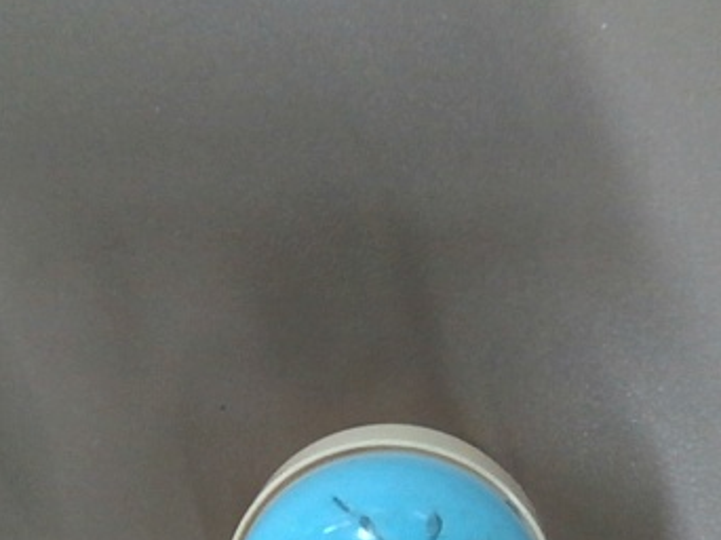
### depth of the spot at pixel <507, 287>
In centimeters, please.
15.5 cm

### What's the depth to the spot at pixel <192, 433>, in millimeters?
161 mm

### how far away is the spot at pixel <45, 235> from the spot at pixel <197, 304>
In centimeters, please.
3.3 cm

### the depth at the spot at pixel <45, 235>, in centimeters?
16.3 cm

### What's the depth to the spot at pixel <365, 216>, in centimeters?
15.7 cm

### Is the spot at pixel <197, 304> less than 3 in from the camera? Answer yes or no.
no

